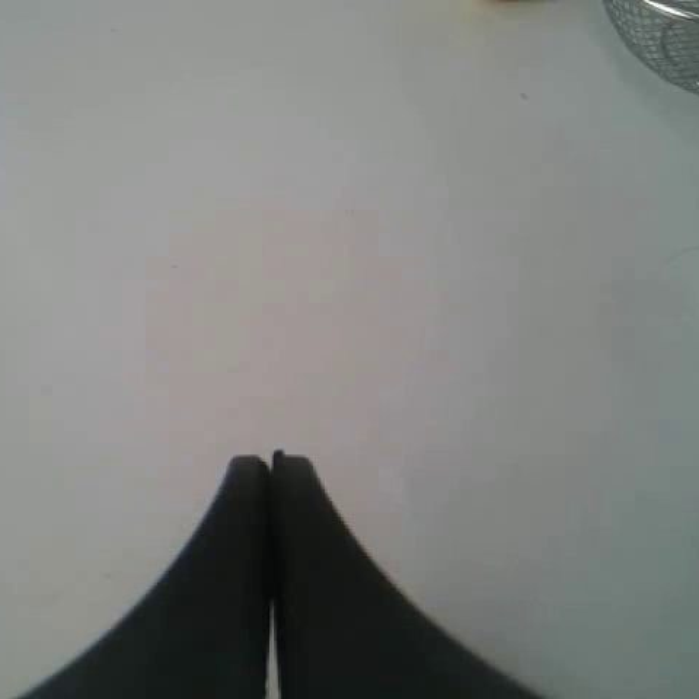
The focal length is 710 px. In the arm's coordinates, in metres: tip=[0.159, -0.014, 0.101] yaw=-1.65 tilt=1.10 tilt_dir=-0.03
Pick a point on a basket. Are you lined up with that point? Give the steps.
Basket: pixel (685, 37)
Spot straight below the gripper: (298, 692)
Gap right in the image ≈ 0.196 m
Gap up in the image ≈ 0.277 m
Image right, in the arm's axes = (cos(yaw), sin(yaw)) = (cos(-1.65), sin(-1.65)) = (-0.079, -0.997)
Image up, in the arm's axes = (-sin(yaw), cos(yaw)) = (0.997, -0.079)
Move = gap right × image right + gap up × image up = 0.196 × (-0.079, -0.997) + 0.277 × (0.997, -0.079) = (0.261, -0.217) m
New position = tip + move = (0.159, -0.014) + (0.261, -0.217) = (0.420, -0.231) m
Distance to move = √(0.261² + (-0.217)²) = 0.339 m
Lined up (within 0.02 m)? 0.339 ≥ 0.02, so no
